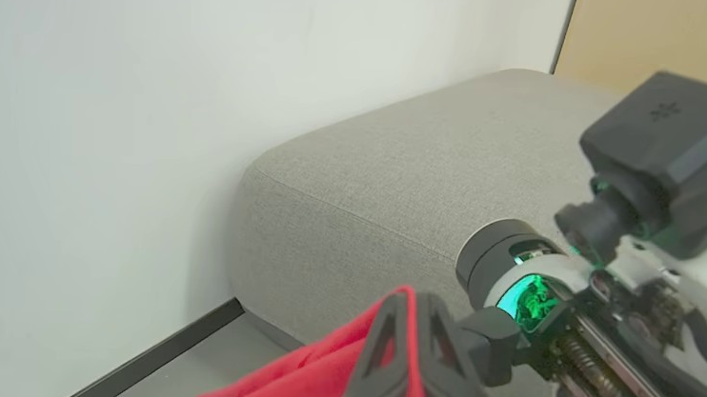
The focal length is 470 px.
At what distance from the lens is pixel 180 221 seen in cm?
66.8

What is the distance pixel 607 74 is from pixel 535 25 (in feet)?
1.22

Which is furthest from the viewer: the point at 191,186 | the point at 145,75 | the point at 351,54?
the point at 351,54

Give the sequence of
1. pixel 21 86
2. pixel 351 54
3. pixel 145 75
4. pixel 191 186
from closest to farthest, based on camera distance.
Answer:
pixel 21 86 → pixel 145 75 → pixel 191 186 → pixel 351 54

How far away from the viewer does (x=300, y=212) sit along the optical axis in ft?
1.93

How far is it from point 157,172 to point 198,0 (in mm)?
208

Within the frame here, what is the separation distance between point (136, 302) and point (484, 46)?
98.6 centimetres

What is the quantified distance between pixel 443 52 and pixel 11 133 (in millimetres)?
817

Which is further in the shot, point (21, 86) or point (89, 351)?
point (89, 351)

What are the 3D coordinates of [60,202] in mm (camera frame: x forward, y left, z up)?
(533, 307, -5)

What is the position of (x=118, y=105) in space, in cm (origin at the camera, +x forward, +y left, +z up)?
(54.6, 25.0, 9.9)

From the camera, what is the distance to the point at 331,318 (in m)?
0.59

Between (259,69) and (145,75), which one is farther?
(259,69)

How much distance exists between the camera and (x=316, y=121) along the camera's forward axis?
2.641ft

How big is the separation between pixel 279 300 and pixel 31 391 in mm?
304

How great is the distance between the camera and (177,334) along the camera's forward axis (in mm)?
744

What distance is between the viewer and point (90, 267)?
1.928ft

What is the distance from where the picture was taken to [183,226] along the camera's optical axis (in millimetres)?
677

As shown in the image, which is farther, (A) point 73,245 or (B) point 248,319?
(B) point 248,319

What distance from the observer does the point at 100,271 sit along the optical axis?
60.2 cm

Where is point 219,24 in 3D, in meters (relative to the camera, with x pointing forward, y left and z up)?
(0.606, 0.159, 0.209)

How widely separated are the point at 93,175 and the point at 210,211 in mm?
178

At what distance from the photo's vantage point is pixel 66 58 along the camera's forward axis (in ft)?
1.60
